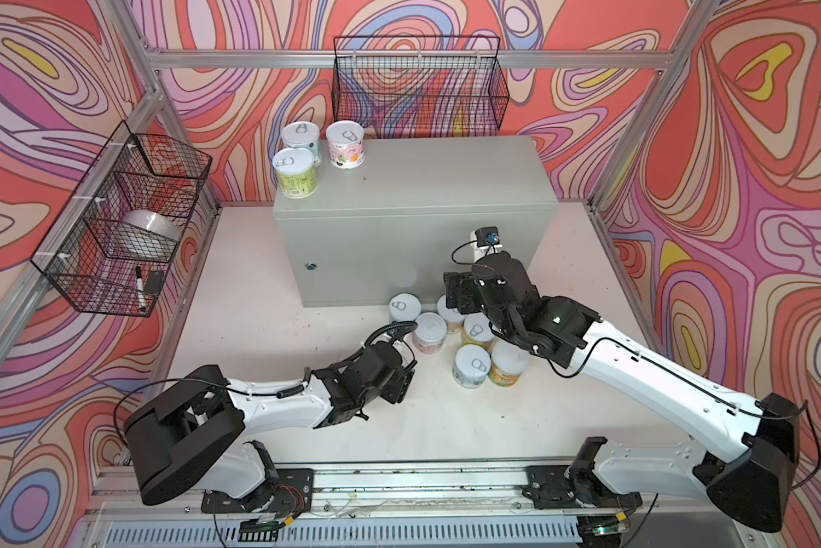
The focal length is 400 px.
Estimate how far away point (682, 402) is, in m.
0.438
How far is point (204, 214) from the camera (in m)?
1.236
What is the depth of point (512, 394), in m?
0.874
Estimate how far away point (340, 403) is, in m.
0.613
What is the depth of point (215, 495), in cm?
73.7
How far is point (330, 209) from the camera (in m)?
0.743
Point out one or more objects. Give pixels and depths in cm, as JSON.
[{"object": "aluminium rail front", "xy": [373, 492], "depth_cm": 76.2}]
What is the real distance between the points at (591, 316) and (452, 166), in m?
0.404
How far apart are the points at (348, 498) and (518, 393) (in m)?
0.409
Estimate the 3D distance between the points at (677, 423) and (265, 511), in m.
0.671
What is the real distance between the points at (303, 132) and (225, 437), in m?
0.557
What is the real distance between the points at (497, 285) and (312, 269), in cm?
45.0
